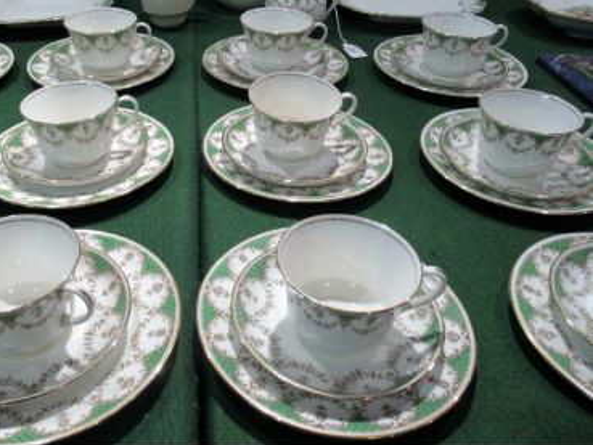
Teleop here, how wide is the teacup located at (351, 280) so I can set the jaws, in centimetres? Reply in plain English. Answer: The teacup located at (351, 280) measures 8.3 cm across.
In this picture, how far from the camera is the teacup located at (351, 280), in centimetres? Reply in plain English. Answer: In camera coordinates, the teacup located at (351, 280) has a depth of 52.5 cm.
